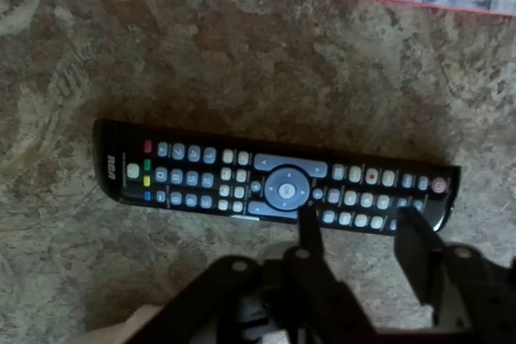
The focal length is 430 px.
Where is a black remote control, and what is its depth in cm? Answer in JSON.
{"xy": [232, 167], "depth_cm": 23.3}
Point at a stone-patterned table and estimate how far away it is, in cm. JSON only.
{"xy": [208, 70], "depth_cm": 23.8}
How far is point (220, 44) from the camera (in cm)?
23.2
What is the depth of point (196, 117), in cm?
25.0
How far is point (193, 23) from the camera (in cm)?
22.7
